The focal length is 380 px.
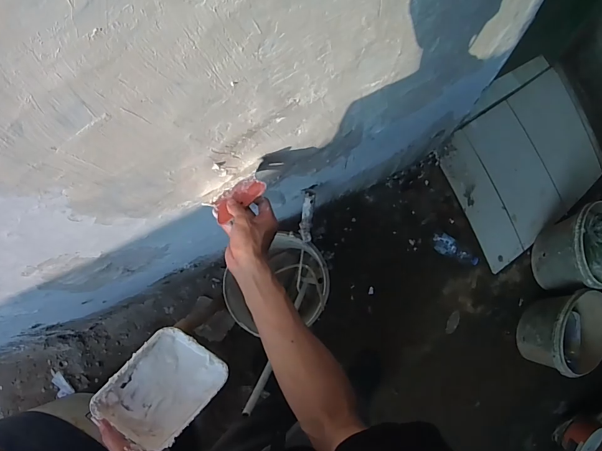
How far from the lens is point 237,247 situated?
1.710 feet

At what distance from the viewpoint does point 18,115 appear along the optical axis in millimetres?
240

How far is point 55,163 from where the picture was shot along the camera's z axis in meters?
0.333

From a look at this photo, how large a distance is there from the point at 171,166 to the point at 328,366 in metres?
0.334

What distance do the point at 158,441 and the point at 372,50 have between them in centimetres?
61.4

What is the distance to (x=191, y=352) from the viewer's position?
0.506 m

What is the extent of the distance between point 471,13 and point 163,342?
0.709 m

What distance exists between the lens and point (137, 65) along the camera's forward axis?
27.6 cm

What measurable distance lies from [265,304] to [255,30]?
0.334m

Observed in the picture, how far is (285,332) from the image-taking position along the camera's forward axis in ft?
1.561

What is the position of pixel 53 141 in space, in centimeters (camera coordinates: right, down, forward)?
(-23.4, -7.9, 30.3)

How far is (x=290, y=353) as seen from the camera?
46.4 centimetres

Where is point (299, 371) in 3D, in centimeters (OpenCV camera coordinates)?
(0.6, 18.0, 45.1)

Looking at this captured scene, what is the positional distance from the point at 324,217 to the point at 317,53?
1.144 meters

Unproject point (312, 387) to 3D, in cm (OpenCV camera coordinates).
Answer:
(2.3, 19.4, 43.3)

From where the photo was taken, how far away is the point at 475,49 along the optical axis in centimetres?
69.3

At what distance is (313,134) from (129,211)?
33.4cm

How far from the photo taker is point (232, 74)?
14.35 inches
